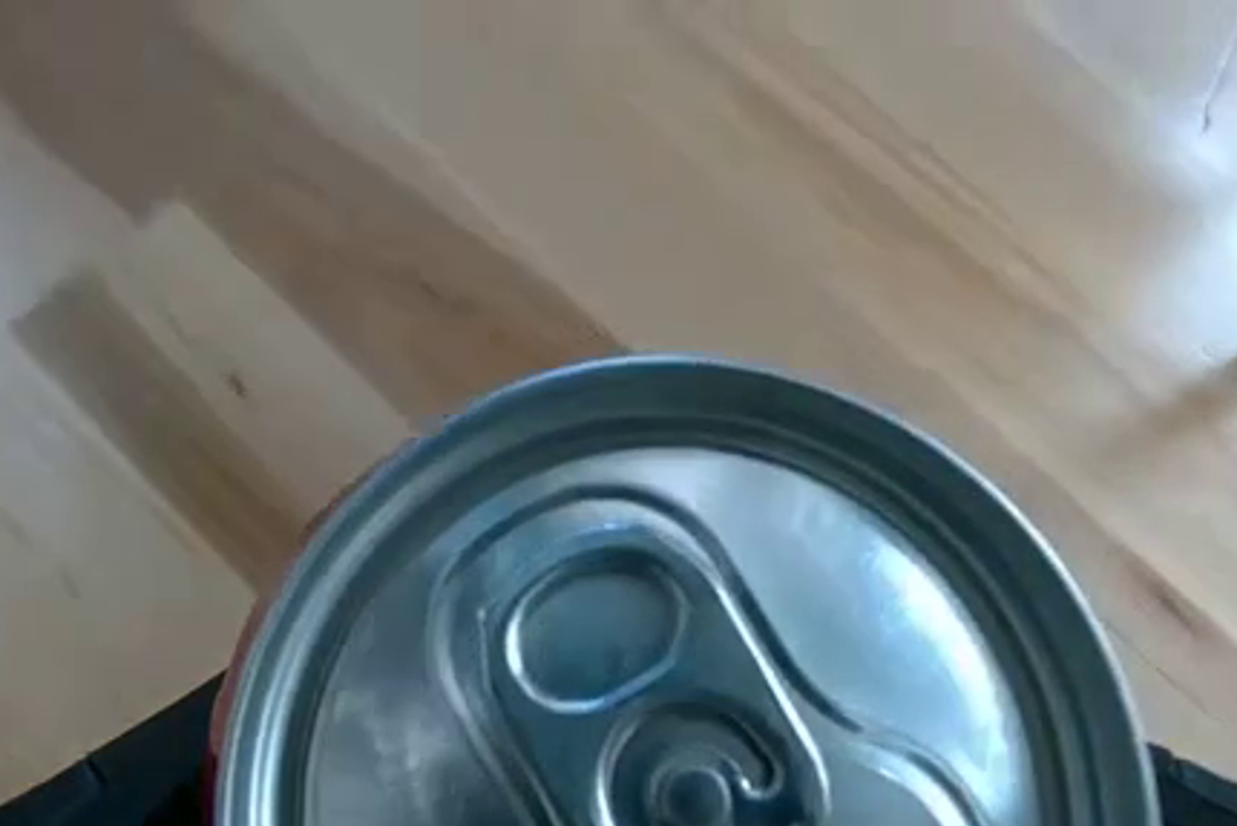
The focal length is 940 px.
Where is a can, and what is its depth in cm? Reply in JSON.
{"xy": [688, 772], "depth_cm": 6.3}
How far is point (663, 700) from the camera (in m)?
0.06
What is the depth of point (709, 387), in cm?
6.8
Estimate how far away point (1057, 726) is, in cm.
6.5
